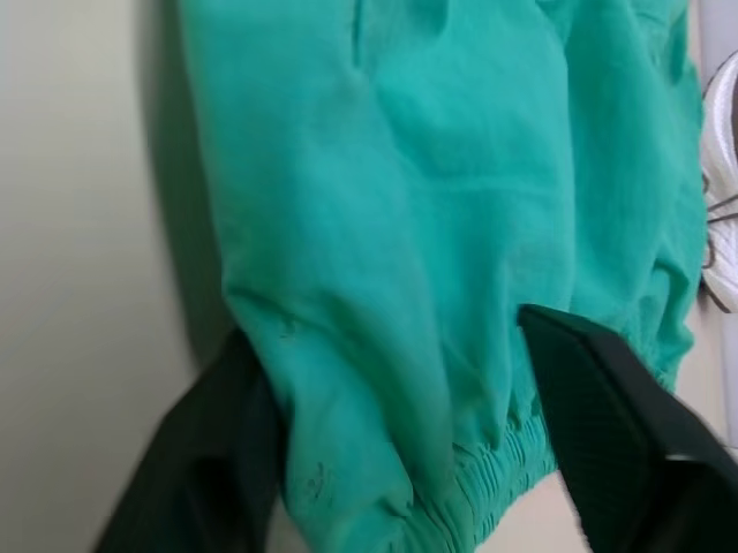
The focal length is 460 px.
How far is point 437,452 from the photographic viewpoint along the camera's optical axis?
0.096 metres

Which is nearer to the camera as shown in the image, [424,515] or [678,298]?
[424,515]

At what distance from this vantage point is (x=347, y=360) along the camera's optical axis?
82 mm

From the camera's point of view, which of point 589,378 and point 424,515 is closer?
point 589,378

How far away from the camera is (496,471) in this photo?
0.383ft

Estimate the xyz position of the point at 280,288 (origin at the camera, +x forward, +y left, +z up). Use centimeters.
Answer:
(7.2, 1.3, -0.2)

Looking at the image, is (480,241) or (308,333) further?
(480,241)

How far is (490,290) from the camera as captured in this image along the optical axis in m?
0.107

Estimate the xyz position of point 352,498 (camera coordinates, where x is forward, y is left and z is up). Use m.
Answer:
(0.083, 0.002, -0.041)

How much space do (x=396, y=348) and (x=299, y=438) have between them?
2.3 centimetres

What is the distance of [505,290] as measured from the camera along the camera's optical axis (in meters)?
0.109

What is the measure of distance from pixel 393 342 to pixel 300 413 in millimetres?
21

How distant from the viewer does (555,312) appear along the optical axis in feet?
0.292

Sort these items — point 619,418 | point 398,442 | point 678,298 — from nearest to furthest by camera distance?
point 619,418 → point 398,442 → point 678,298

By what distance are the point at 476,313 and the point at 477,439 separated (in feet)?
0.111

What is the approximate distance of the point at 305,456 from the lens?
0.074 meters

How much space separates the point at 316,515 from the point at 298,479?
1.0 cm

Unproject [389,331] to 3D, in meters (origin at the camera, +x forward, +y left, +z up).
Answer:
(0.081, -0.004, -0.010)

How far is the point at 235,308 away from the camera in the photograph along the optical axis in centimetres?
7.0

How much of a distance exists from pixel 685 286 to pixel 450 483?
0.657 feet

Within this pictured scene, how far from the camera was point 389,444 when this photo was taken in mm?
90

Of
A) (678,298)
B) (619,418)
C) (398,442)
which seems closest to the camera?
(619,418)
